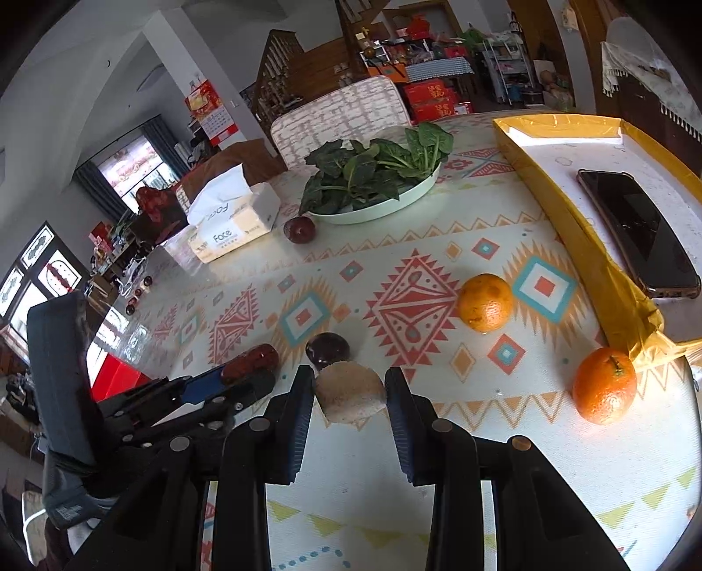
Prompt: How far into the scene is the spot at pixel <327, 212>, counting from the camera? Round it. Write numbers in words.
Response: Twenty-nine centimetres

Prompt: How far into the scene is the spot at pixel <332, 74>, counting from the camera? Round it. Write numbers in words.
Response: Two hundred sixty-six centimetres

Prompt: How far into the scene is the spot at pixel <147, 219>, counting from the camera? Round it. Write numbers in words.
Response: Two hundred eighty-one centimetres

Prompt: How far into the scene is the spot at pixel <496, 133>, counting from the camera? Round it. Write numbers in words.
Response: Twenty-five centimetres

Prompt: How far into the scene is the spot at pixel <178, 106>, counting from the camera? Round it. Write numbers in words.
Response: Four hundred forty centimetres

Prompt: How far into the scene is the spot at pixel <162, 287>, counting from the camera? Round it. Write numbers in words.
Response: Forty-eight centimetres

